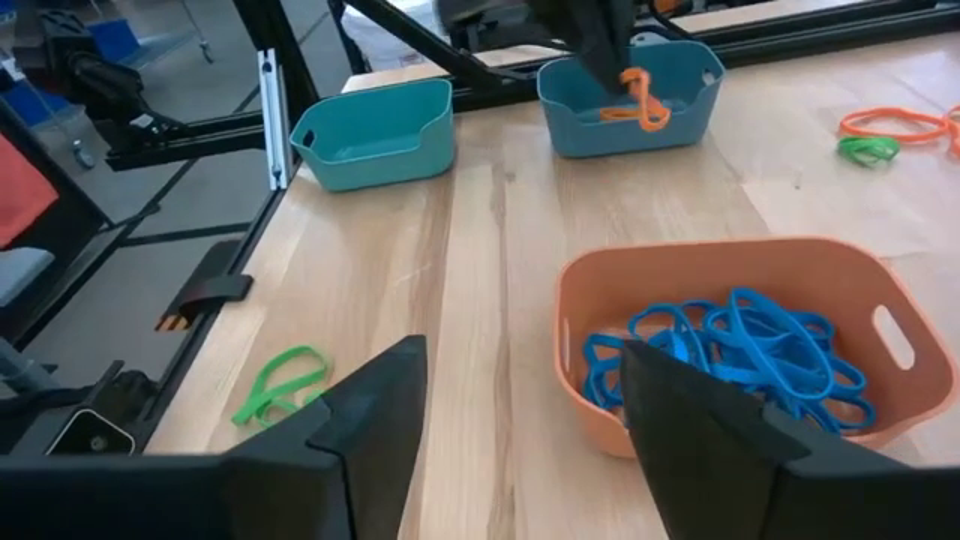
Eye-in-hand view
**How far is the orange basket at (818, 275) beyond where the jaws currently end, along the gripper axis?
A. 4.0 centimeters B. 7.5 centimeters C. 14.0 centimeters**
C. 14.0 centimeters

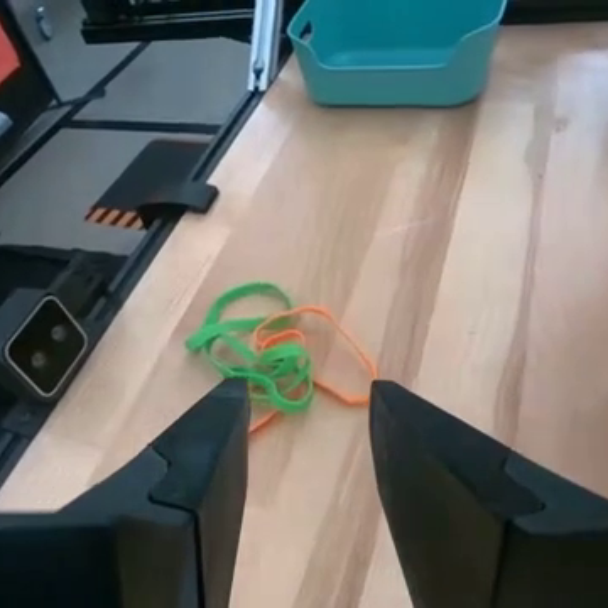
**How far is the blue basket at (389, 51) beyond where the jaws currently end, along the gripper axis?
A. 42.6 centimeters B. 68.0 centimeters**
A. 42.6 centimeters

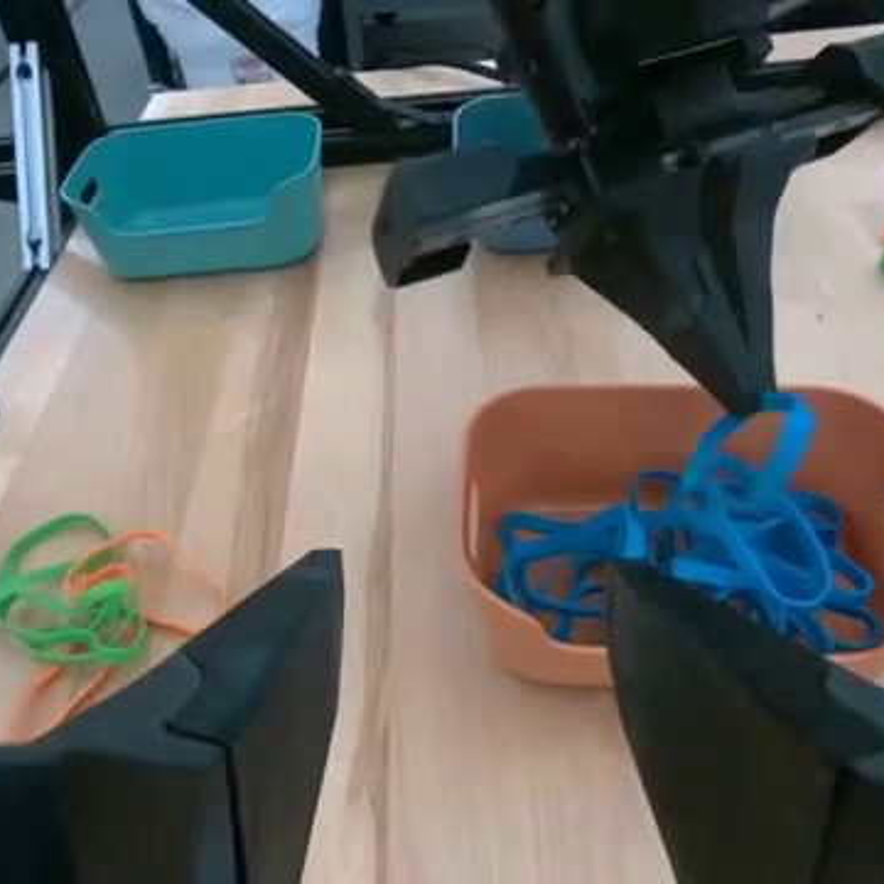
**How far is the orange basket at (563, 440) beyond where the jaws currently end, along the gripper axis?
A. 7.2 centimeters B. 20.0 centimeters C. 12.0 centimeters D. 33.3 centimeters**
B. 20.0 centimeters

